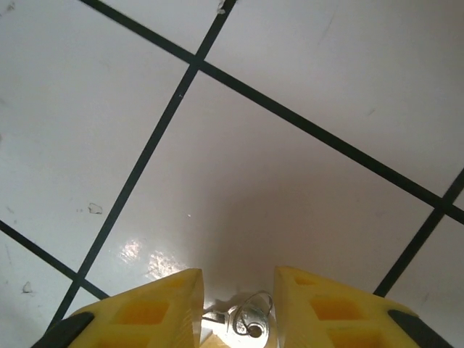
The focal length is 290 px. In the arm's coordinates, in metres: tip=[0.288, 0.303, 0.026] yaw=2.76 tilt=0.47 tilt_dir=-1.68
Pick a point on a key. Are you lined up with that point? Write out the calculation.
Key: at (250, 324)
Going straight down, the gripper lands at: (243, 267)
Offset right in the image ≈ 0.002 m
Offset up in the image ≈ -0.022 m
Image right, in the arm's axes = (cos(yaw), sin(yaw)) = (cos(2.76), sin(2.76)) = (-0.928, 0.372)
Image up, in the arm's axes = (-sin(yaw), cos(yaw)) = (-0.372, -0.928)
Move = offset right × image right + offset up × image up = 0.002 × (-0.928, 0.372) + (-0.022) × (-0.372, -0.928) = (0.006, 0.021) m
Goal = tip + move = (0.288, 0.303) + (0.006, 0.021) = (0.294, 0.324) m
Distance to move = √(0.006² + 0.021²) = 0.022 m
Lined up (within 0.02 m)? 0.022 ≥ 0.02, so no
